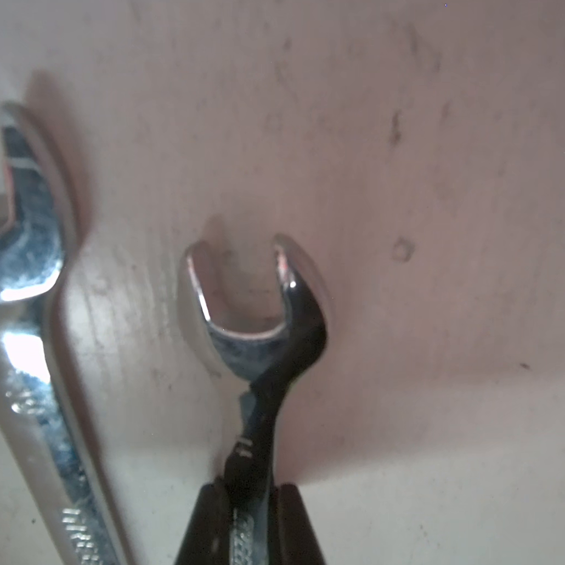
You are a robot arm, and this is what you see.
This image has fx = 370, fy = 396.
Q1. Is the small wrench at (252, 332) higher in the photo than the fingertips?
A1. Yes.

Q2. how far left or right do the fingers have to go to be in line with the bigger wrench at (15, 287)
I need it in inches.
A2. 1.8 in to the left or so.

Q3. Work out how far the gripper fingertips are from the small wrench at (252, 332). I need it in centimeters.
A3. Estimated at 4.7 cm.

